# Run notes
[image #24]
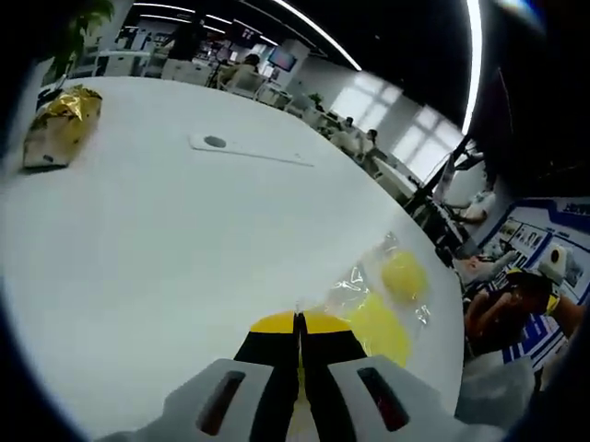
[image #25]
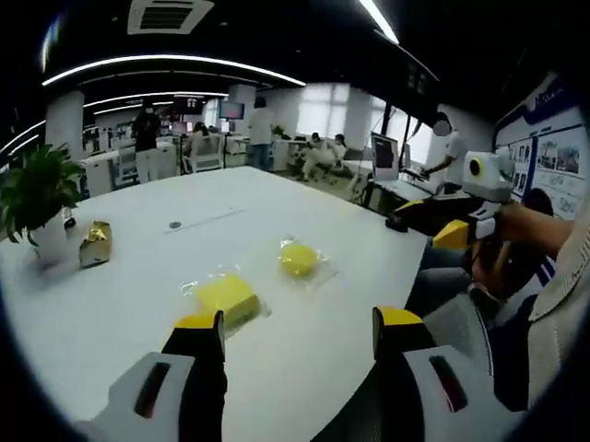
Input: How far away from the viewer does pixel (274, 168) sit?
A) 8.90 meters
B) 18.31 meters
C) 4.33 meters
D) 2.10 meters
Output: C) 4.33 meters
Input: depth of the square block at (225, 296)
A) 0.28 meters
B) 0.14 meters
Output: A) 0.28 meters
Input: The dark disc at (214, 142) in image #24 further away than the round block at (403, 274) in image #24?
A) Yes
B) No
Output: A) Yes
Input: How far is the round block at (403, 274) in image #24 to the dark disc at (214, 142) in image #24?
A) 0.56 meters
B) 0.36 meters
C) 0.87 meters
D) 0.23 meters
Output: B) 0.36 meters
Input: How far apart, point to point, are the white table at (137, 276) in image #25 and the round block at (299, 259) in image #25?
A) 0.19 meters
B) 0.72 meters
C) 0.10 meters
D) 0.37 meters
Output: D) 0.37 meters
